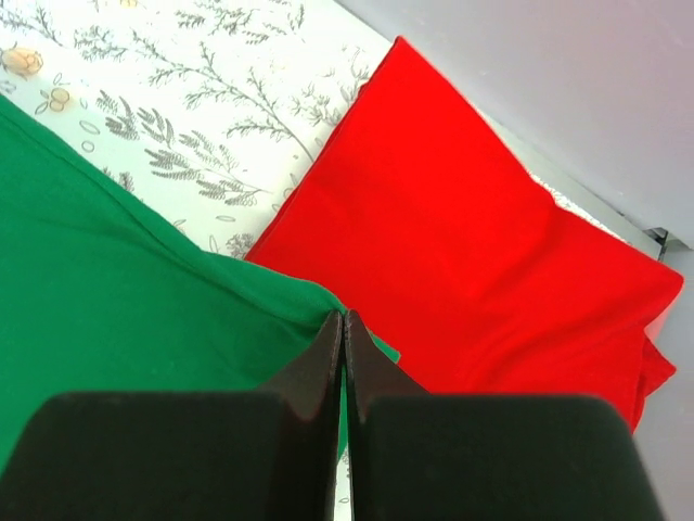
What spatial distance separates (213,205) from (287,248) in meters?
0.071

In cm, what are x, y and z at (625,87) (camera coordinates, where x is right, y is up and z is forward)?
(18.4, 11.8, 27.9)

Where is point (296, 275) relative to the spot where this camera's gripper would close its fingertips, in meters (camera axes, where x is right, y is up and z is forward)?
(-0.024, 0.014, 0.063)

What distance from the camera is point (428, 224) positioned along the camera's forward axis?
246 millimetres

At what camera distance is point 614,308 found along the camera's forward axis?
0.902ft

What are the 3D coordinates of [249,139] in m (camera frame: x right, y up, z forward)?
(-0.061, 0.079, 0.268)

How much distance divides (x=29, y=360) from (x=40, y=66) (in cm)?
16.3

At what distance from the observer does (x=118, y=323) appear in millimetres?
200

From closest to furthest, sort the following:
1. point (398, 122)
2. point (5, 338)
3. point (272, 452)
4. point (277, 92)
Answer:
point (272, 452) < point (5, 338) < point (398, 122) < point (277, 92)

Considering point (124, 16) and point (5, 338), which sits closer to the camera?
point (5, 338)

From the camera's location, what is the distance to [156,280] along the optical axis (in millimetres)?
205

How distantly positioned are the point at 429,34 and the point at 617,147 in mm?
167

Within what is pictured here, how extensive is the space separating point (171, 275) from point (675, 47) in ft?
1.008

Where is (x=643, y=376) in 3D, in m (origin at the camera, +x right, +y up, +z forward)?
(0.201, -0.075, 0.286)

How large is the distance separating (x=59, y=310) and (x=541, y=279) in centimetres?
26.4

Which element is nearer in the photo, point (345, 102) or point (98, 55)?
point (98, 55)

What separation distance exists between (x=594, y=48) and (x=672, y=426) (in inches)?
11.05

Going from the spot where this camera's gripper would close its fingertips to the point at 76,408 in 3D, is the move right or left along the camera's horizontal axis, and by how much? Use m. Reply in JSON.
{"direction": "left", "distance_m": 0.020}

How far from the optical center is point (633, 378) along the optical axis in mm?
276

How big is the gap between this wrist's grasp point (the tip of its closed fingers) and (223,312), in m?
0.083

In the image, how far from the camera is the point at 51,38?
240 mm

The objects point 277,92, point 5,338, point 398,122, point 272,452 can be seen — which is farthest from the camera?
point 277,92

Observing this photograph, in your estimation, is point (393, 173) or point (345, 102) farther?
point (345, 102)

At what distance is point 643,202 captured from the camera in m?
0.363

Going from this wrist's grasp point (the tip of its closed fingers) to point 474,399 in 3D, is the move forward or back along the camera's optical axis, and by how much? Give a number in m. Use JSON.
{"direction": "back", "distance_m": 0.116}

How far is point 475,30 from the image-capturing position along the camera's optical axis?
0.294m

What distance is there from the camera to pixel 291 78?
28.2 cm
